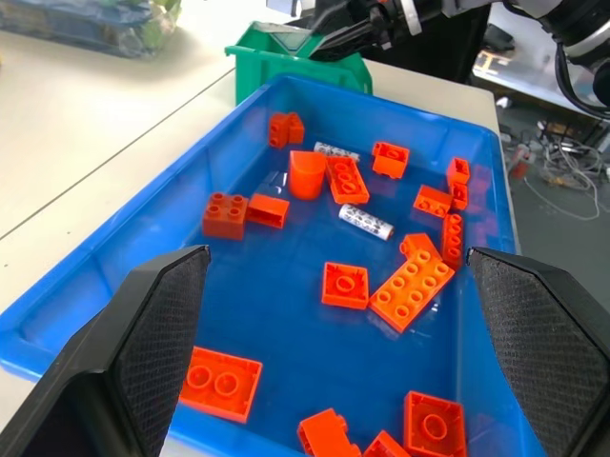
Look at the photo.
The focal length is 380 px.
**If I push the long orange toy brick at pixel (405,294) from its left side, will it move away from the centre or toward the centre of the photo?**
away from the centre

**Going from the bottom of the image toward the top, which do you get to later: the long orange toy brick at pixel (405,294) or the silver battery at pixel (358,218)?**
the silver battery

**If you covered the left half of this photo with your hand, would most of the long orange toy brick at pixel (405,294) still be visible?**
yes

